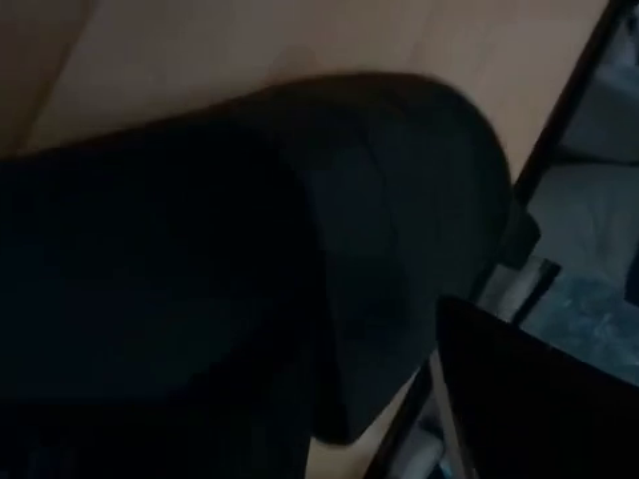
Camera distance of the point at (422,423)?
8.9 inches.
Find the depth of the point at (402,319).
5.2 inches.
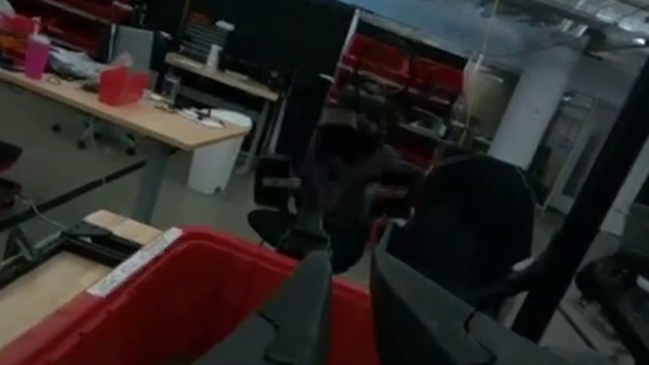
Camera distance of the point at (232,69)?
171.0 inches.
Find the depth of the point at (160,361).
17.4 inches.
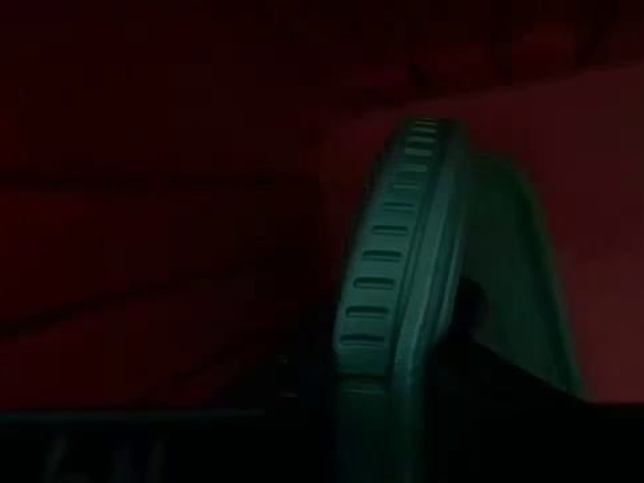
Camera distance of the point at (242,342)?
6.7 inches.
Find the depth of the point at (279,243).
8.0 inches.
